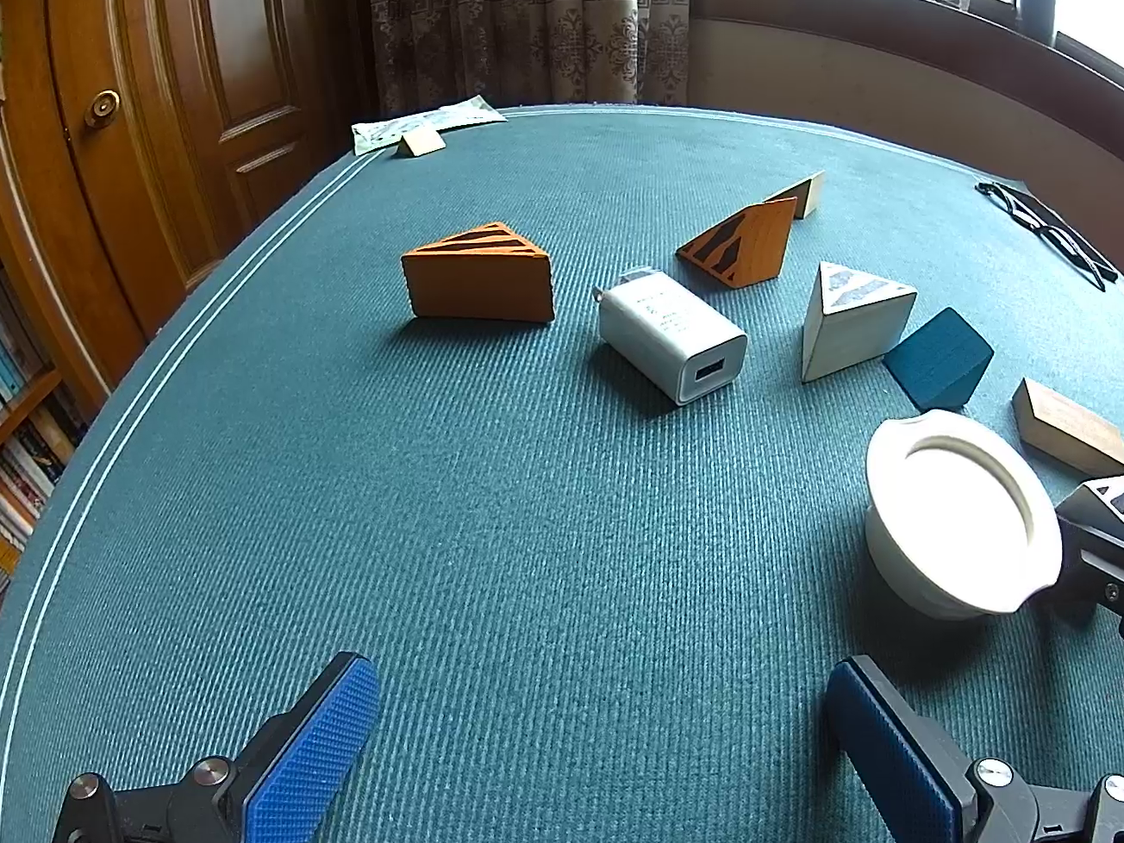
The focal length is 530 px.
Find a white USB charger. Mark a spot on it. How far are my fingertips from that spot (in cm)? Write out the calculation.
Where the fingertips would meet: pixel (599, 638), depth ≈ 13.1 cm
White USB charger: pixel (669, 331), depth ≈ 15.4 cm
Forward = object depth - fingertip depth = 15.4 - 13.1 = 2.3 cm
Right of the fingertips ≈ 2.1 cm
Down from the fingertips ≈ -8.6 cm
Total distance = sqrt(forward^2 + right^2 + down^2) = sqrt(2.3^2 + 2.1^2 + (-8.6)^2) = 9.1 cm
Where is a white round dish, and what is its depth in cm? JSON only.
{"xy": [961, 526], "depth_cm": 11.4}
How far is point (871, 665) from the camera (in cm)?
9.7
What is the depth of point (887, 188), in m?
0.32
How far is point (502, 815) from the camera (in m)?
0.09
